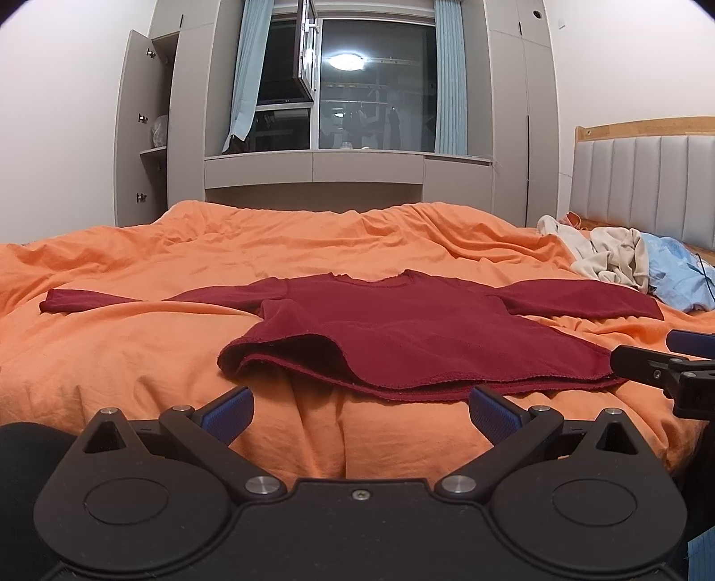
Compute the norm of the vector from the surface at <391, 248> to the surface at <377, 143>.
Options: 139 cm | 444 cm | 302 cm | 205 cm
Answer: 205 cm
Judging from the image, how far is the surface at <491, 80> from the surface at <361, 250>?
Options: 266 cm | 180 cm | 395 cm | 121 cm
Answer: 180 cm
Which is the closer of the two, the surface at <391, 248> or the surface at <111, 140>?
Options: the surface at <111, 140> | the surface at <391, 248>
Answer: the surface at <391, 248>
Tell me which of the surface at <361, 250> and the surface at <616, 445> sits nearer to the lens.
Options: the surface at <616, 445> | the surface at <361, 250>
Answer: the surface at <616, 445>
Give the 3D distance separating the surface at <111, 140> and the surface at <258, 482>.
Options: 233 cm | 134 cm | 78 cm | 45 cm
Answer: 233 cm
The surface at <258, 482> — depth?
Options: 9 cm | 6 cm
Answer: 6 cm
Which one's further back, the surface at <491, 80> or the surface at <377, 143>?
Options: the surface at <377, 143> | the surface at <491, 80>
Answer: the surface at <377, 143>
